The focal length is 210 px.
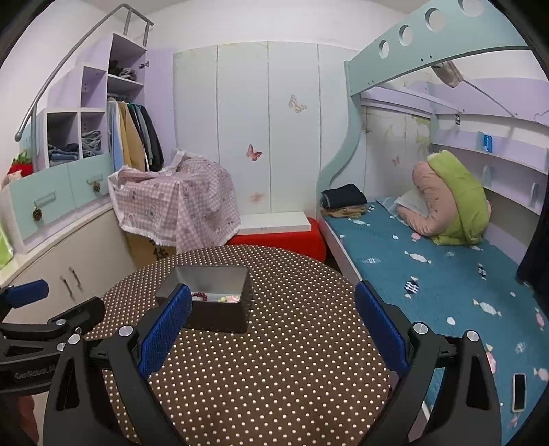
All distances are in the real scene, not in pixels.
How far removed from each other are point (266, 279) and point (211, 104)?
5.045 feet

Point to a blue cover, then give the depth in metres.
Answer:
[428,260], 0.902 metres

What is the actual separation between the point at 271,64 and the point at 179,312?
180.6 centimetres

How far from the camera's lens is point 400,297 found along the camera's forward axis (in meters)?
0.704

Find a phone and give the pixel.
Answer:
[518, 391]

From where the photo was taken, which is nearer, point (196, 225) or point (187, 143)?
point (196, 225)

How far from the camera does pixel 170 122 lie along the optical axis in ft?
4.607

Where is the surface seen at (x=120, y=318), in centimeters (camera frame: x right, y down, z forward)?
(-29.6, 17.7, 31.5)

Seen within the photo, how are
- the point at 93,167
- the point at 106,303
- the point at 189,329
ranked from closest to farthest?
the point at 189,329, the point at 106,303, the point at 93,167

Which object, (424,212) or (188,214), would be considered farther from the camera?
(424,212)

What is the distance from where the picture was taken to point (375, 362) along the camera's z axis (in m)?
0.229

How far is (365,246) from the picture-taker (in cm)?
110.7

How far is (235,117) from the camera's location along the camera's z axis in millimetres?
1484

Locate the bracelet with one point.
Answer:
[200, 294]

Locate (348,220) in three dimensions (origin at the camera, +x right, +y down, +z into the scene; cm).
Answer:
(54.9, -6.1, 143.9)

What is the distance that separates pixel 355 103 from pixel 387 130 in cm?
37.7

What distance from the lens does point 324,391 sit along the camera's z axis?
0.667 feet

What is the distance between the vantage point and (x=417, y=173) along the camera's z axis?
1237 mm

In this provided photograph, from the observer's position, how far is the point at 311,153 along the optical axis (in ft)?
5.270

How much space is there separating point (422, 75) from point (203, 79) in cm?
202.0
